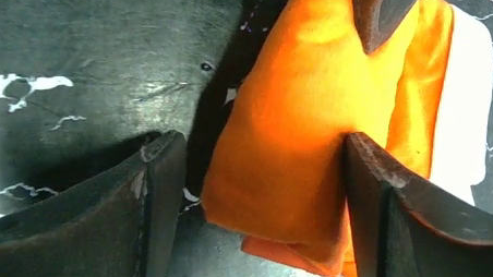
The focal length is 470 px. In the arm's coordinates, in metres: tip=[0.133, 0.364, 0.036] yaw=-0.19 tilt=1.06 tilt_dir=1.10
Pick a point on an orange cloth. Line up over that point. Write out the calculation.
Orange cloth: pixel (323, 91)
Going straight down, the gripper lands at: (262, 141)
Gap right in the image ≈ 0.013 m
Gap up in the image ≈ 0.016 m
Image right, in the arm's axes = (cos(yaw), sin(yaw)) = (cos(-0.19), sin(-0.19)) = (0.982, -0.189)
Image up, in the arm's axes = (-sin(yaw), cos(yaw)) = (0.189, 0.982)
Move = gap right × image right + gap up × image up = 0.013 × (0.982, -0.189) + 0.016 × (0.189, 0.982) = (0.016, 0.013) m
Target = tip + move = (0.133, 0.364) + (0.016, 0.013) = (0.149, 0.377) m
Distance to move = √(0.016² + 0.013²) = 0.021 m
Lined up to begin with (within 0.02 m)? 0.021 ≥ 0.02, so no
